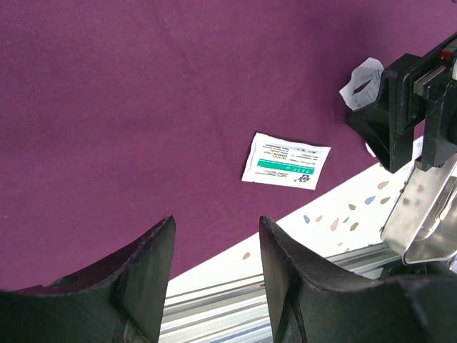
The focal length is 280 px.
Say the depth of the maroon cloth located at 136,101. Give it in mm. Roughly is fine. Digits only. 200
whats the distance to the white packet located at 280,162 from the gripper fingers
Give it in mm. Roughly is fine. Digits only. 138
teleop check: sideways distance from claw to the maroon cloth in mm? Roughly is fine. left: 61
